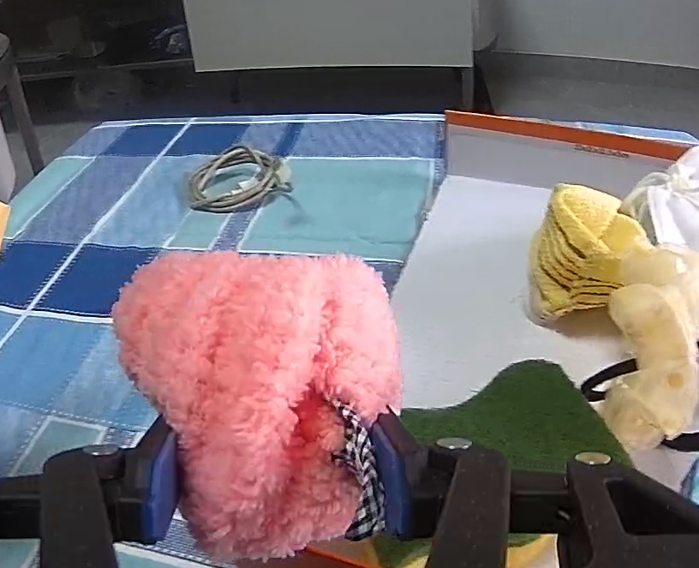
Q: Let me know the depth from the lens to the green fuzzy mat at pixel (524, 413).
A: about 24.0 cm
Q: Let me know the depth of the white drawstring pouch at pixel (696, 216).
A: about 30.4 cm
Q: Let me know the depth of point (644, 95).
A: about 159.2 cm
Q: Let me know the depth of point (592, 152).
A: about 40.9 cm
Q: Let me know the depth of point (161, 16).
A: about 143.2 cm
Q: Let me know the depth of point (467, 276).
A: about 36.2 cm
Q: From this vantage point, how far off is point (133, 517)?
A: about 8.9 cm
